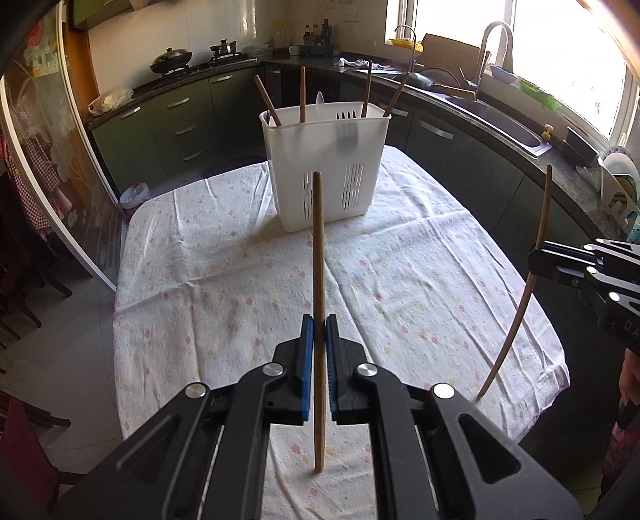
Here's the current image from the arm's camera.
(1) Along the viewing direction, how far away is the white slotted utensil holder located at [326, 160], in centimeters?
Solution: 25.9 centimeters
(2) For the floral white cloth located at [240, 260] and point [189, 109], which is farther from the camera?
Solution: point [189, 109]
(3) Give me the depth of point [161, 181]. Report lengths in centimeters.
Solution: 151.0 centimeters
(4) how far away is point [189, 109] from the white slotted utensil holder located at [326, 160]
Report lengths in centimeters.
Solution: 159.5 centimeters
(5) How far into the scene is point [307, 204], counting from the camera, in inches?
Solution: 12.0 inches
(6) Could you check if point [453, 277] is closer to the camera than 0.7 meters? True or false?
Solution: true
